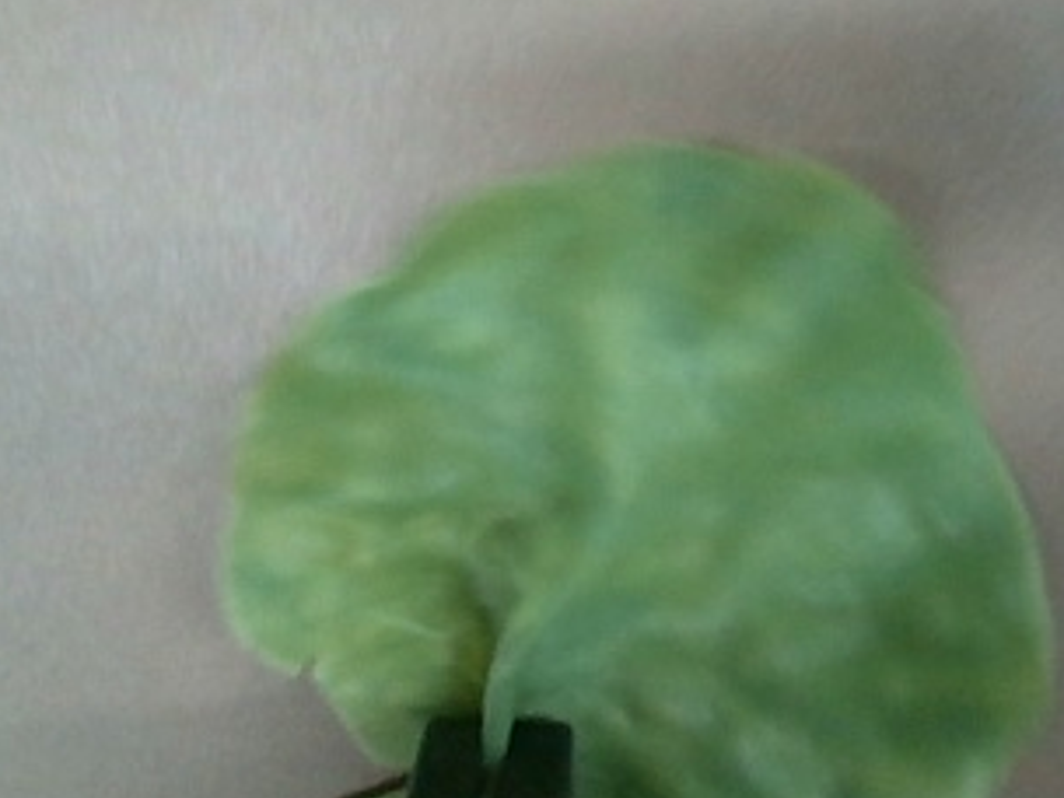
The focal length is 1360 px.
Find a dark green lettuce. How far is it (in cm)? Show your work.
Pixel: (677, 530)
Opposite edges: (320, 314), (1041, 703)
Span in the image = √((1041 - 320)² + (703 - 314)²) = 819 px
Actual span ≈ 9.6 cm
Depth = focal length × actual span / span in the image = 1360 × 9.6 / 819 = 15.9 cm
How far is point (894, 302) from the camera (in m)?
0.154
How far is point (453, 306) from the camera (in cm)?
15.4
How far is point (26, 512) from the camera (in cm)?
17.3
